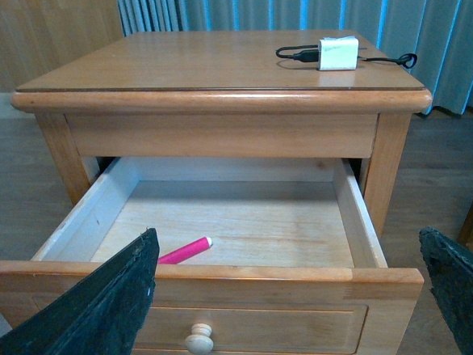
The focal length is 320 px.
- How far do the fingertips need to slide left or right to match up with the round knob at (199, 341)?
- Left 0.059m.
- In the wrist cam, what up/down offset separates the end effector's pointing axis from the pink marker at (186, 250)?
- Down 0.227m.
- What is the distance between the camera and the round knob at (199, 341)?
- 0.275m.
- Q: in the end effector's frame, how should the end effector translate to align with the open drawer at (243, 274)?
- Left 0.021m and down 0.134m.
- How far forward until the jaws are level with the white charger block at (338, 52)?
- 0.347m.
- What forward distance along the approach axis separates the fingertips from the open drawer at (243, 274)?
- 0.102m.
- right shift needed to reach the pink marker at (186, 250)? Write 1 for yes and 0 for no.
- 0
